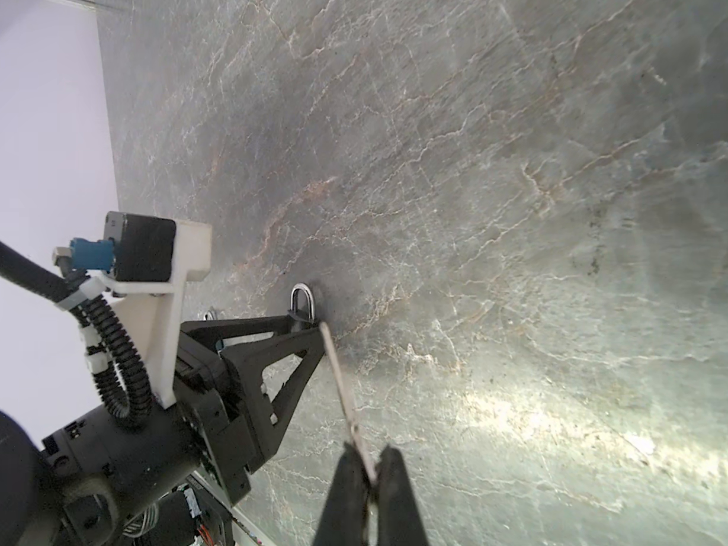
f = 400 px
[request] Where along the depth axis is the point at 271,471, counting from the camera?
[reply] I'd estimate 381 millimetres.
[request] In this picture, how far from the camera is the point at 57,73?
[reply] The point at 57,73 sits about 682 millimetres away.
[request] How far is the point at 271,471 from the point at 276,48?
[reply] Somewhere around 341 millimetres.
